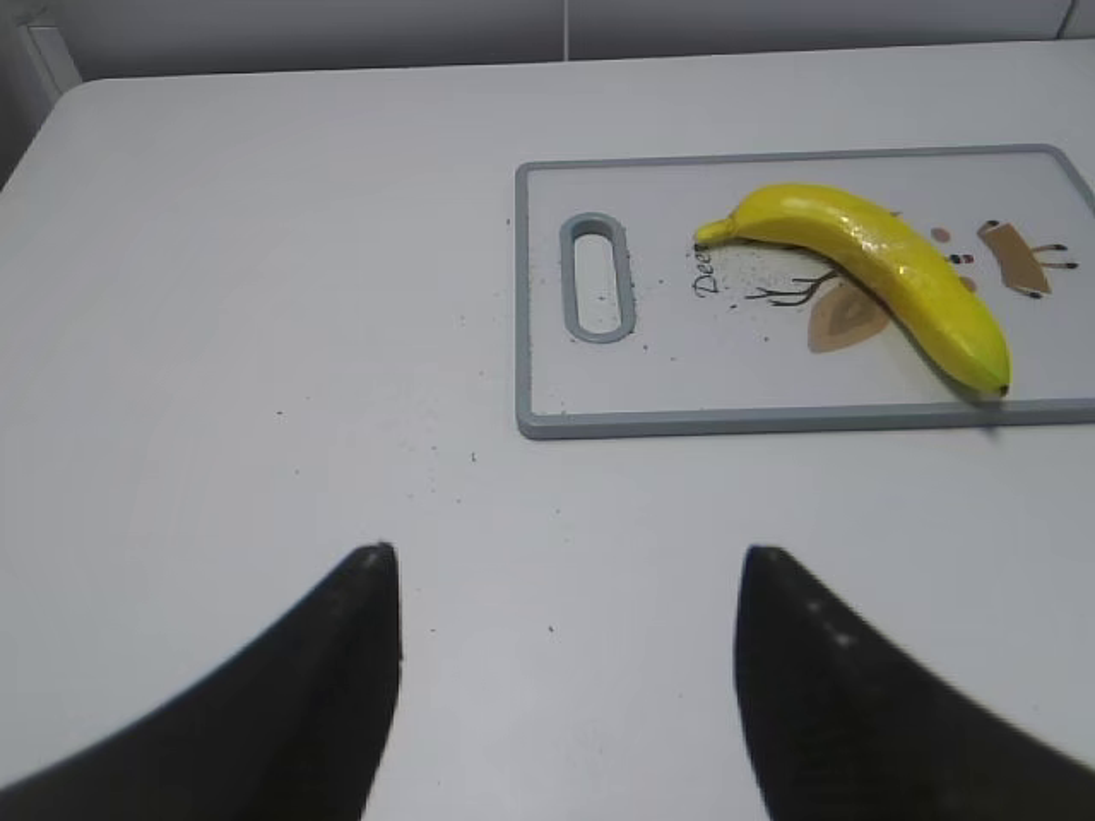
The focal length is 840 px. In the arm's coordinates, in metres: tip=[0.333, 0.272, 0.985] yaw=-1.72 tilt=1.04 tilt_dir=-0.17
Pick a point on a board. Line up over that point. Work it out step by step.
Board: pixel (753, 402)
Going straight down, the gripper lands: below the picture
Gap right in the picture ≈ 0.105 m
Gap up in the picture ≈ 0.214 m
Picture right, in the arm's axes = (cos(yaw), sin(yaw)) = (cos(-1.72), sin(-1.72)) = (-0.149, -0.989)
Picture up, in the arm's axes = (-sin(yaw), cos(yaw)) = (0.989, -0.149)
Move = gap right · picture right + gap up · picture up = 0.105 · (-0.149, -0.989) + 0.214 · (0.989, -0.149) = (0.196, -0.136) m
New position = tip + move = (0.333, 0.272) + (0.196, -0.136) = (0.529, 0.136) m
Distance to move = √(0.196² + (-0.136)²) = 0.239 m
Lined up before moving (within 0.02 m)? 0.239 ≥ 0.02, so no
